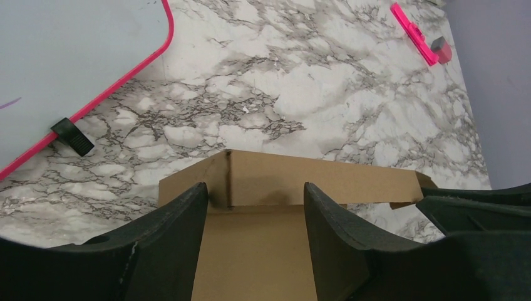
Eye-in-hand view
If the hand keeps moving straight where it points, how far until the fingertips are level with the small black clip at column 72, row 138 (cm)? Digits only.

6.0

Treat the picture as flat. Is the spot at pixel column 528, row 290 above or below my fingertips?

Below.

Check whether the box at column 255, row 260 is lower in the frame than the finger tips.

Yes.

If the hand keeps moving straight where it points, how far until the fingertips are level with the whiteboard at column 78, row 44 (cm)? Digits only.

10.4

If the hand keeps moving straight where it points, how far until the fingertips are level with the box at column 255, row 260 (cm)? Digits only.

1.5

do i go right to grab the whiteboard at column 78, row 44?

No.

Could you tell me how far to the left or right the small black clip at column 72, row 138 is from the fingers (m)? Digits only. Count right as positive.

-0.141

